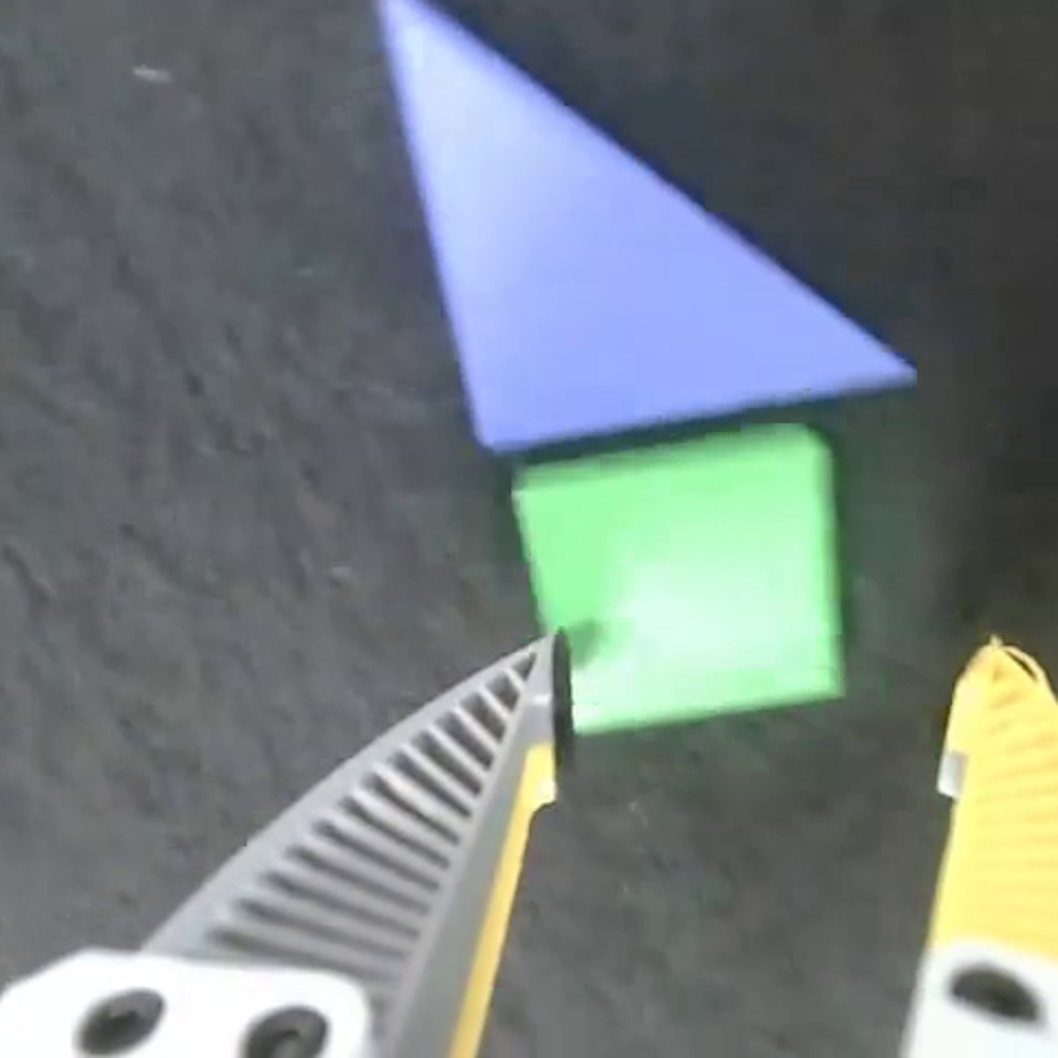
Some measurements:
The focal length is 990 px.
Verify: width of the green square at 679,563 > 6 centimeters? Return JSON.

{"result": false}

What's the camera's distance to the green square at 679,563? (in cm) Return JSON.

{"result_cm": 12.5}

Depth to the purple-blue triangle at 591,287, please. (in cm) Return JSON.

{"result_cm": 11.2}

